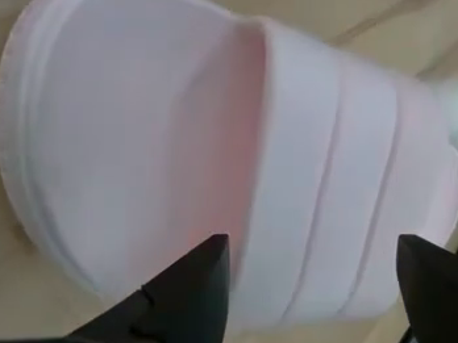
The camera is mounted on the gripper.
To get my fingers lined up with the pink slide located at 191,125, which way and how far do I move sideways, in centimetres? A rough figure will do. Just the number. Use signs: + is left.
4

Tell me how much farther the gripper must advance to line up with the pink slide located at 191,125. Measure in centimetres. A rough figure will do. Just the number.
3

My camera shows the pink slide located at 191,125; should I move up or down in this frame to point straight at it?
up

